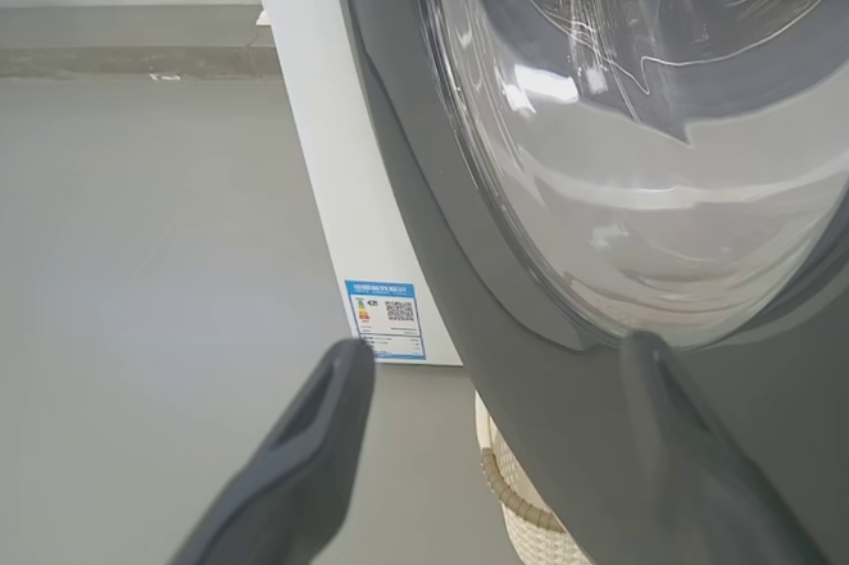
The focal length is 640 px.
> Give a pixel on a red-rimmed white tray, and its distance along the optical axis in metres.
This image doesn't seem to have a red-rimmed white tray in it.
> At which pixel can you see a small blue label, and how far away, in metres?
[387, 317], 0.607 meters
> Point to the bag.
No bag in view, so I can't say.
